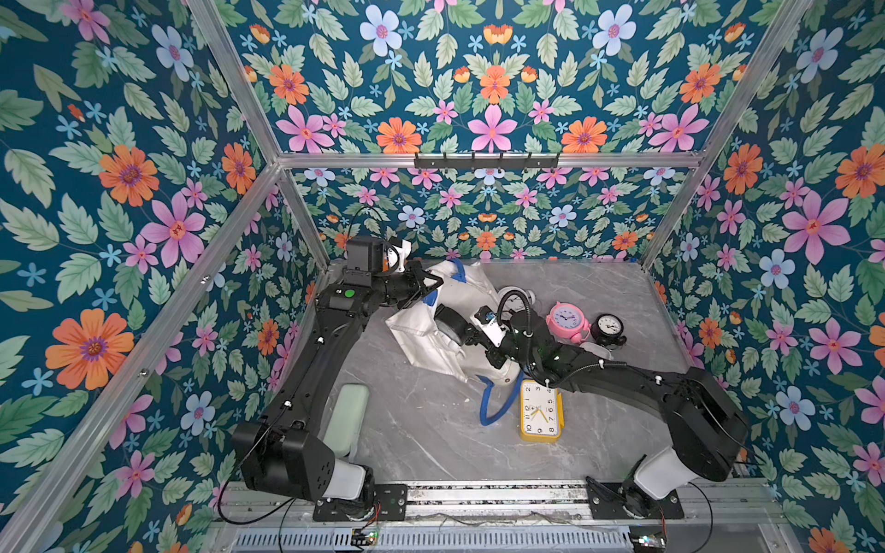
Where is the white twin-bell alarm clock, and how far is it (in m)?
(510, 297), 0.665 m
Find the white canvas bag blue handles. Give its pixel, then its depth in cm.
(464, 284), 74.9 cm
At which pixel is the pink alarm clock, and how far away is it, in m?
(564, 320), 1.045 m
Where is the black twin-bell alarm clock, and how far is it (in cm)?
(604, 330), 100.7 cm
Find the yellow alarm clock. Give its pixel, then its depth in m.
(542, 411), 0.863 m
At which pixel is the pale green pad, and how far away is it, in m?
(345, 422), 0.847 m
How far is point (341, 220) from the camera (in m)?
1.132
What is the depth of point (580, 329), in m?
1.022
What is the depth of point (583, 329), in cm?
104.4
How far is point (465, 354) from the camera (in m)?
0.881
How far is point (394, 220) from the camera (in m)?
1.130
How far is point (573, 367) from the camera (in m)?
0.609
